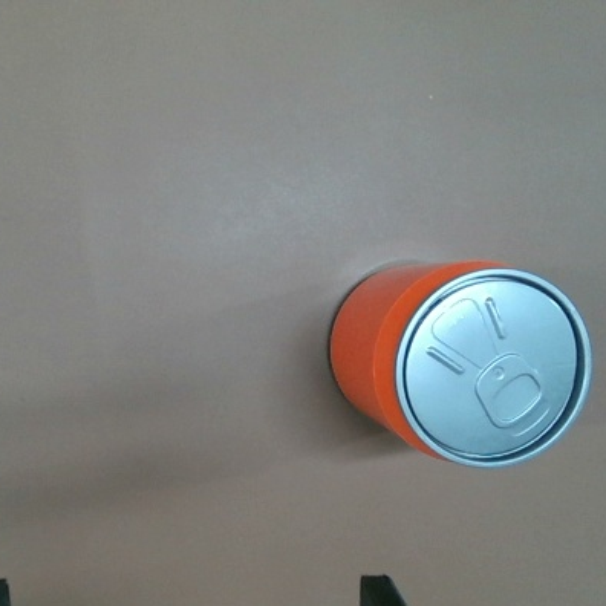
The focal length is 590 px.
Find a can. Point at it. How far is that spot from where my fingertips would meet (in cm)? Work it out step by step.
Where the fingertips would meet: pixel (186, 585), depth ~ 16.4 cm
Can: pixel (464, 355), depth ~ 48.1 cm
Ahead = object depth - fingertip depth = 48.1 - 16.4 = 31.7 cm
Right of the fingertips ~ 20.5 cm
Down from the fingertips ~ -7.1 cm
Total distance = sqrt(ahead**2 + right**2 + down**2) = sqrt(31.7**2 + 20.5**2 + (-7.1)**2) = 38.4 cm
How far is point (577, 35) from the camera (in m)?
0.638
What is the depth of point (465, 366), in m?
0.482
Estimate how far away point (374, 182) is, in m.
0.653
